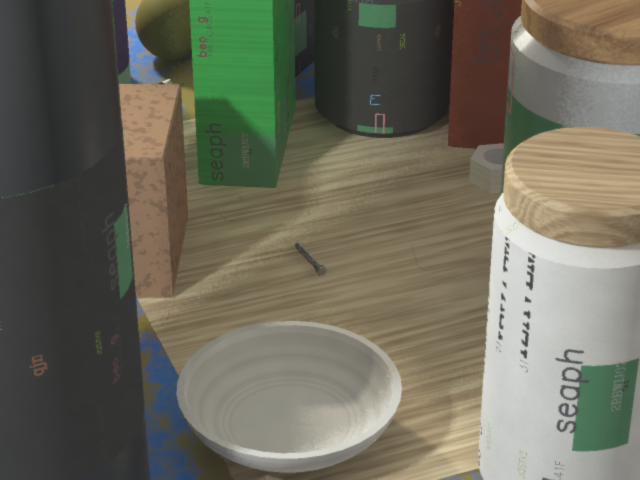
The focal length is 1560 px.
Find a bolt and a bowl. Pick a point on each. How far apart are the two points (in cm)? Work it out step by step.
Bolt: pixel (311, 260), depth ≈ 71.6 cm
Bowl: pixel (289, 395), depth ≈ 63.0 cm
Offset across the image ≈ 5.4 cm
Depth offset = 71.6 - 63.0 = 8.6 cm
Distance = √(offset across the image² + depth offset²) = √(5.4² + 8.6²) = 10.2 cm
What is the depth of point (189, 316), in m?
0.684
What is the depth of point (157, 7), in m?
0.879
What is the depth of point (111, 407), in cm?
53.2
